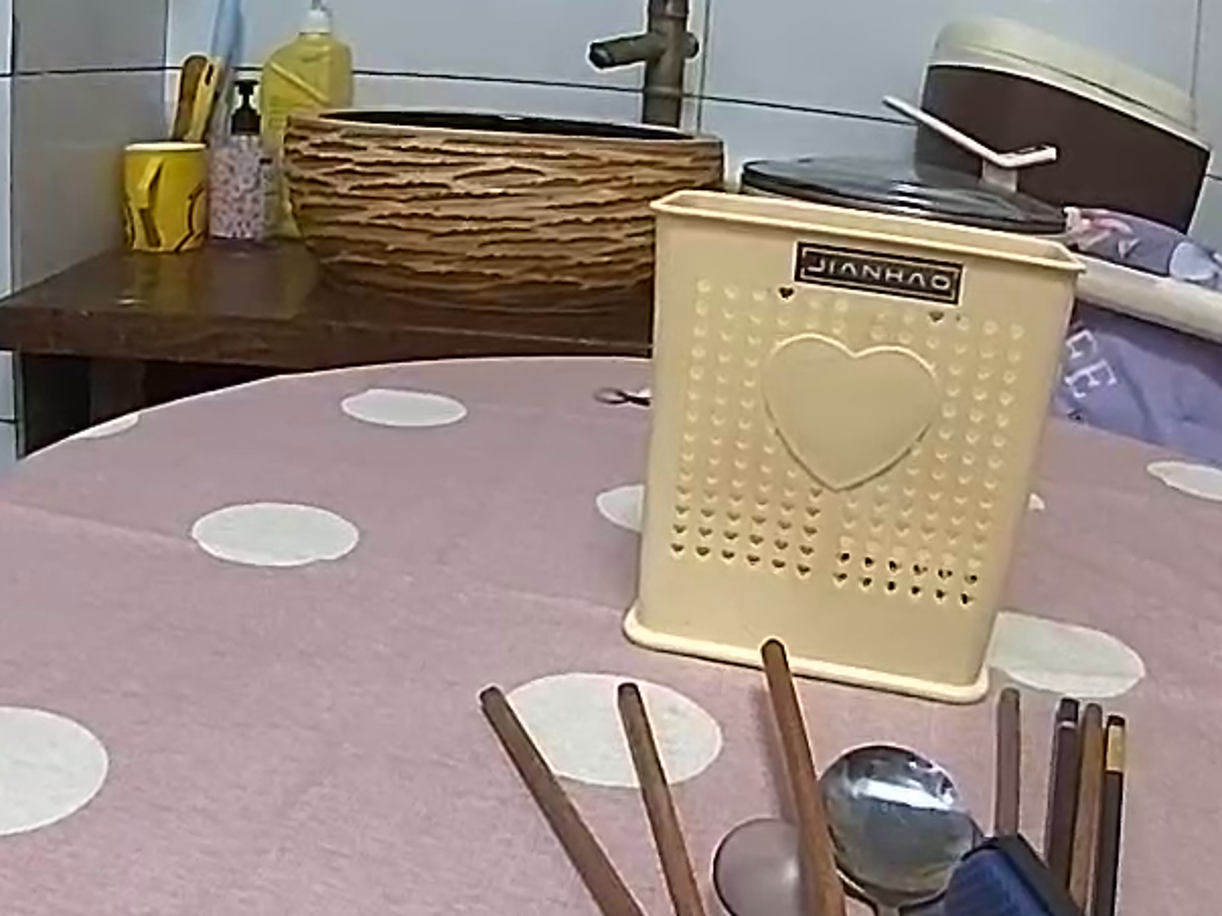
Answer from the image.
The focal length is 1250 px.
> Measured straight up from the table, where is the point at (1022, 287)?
6 in
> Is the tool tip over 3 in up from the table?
Yes
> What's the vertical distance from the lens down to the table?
8 in
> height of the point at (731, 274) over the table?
5 in
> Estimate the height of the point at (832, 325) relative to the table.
5 in
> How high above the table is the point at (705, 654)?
0 in
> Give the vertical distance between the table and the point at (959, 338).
5 in
